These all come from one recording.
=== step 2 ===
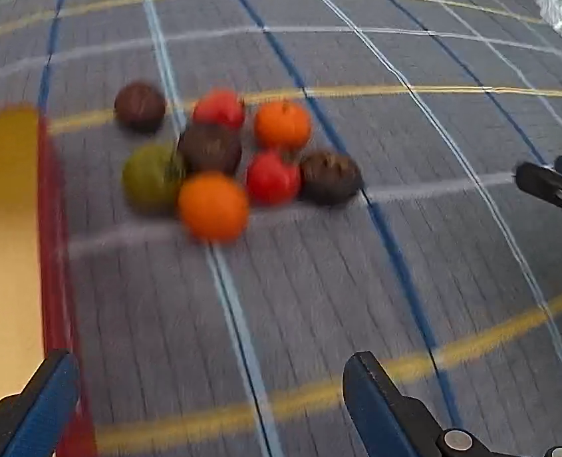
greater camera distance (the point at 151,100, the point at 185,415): the point at 151,100
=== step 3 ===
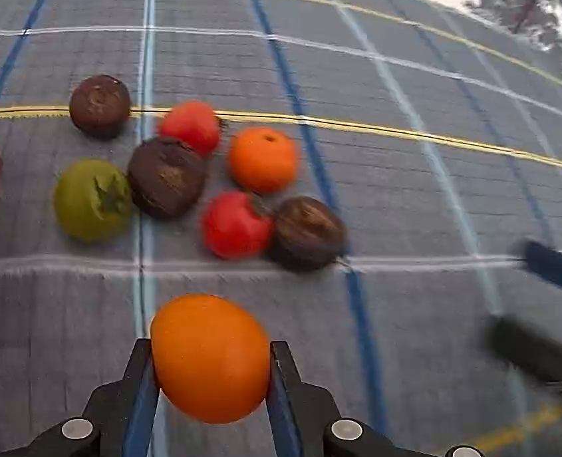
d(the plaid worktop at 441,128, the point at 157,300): 26.9 cm
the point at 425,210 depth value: 25.6 cm
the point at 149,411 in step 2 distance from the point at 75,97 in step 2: 24.1 cm
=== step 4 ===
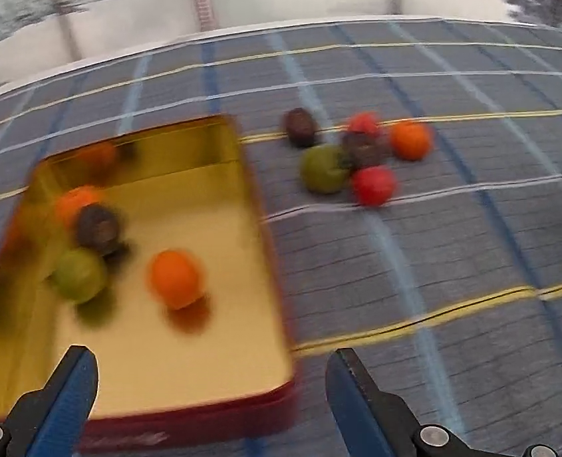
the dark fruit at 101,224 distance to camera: 26.6 cm
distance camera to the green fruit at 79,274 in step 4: 23.4 cm
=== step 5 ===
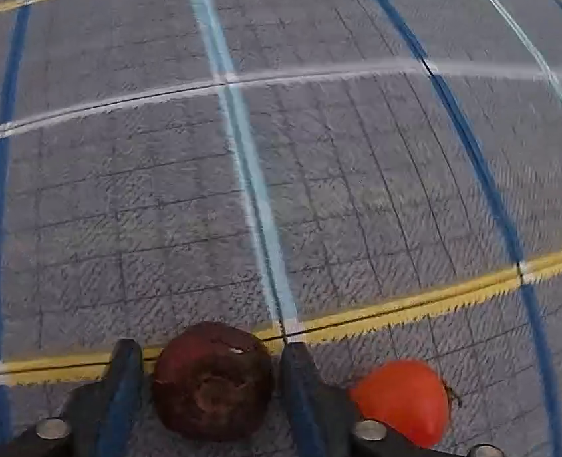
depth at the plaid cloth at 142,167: 14.3 cm
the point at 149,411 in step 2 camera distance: 16.6 cm
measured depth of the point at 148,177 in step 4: 34.2 cm
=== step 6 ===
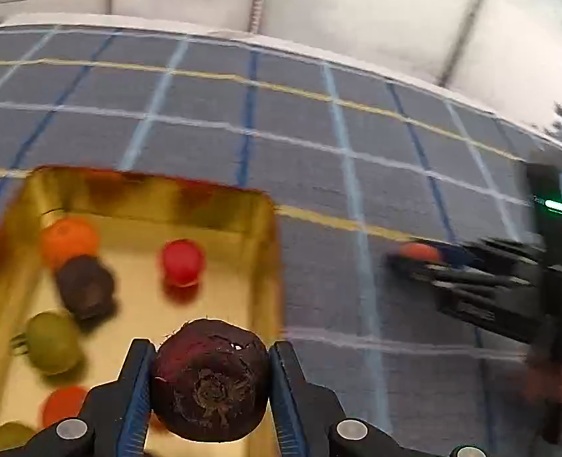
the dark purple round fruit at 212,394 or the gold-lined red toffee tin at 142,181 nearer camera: the dark purple round fruit
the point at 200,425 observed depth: 10.0 cm
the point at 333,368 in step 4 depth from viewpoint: 10.8 cm
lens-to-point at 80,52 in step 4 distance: 107.4 cm
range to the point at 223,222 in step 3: 17.5 cm
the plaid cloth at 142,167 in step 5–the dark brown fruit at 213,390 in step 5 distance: 8.5 cm
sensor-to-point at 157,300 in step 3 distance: 17.1 cm
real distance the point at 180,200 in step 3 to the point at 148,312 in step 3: 5.4 cm
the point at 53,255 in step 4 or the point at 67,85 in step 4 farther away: the point at 67,85 in step 4
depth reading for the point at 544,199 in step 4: 29.9 cm
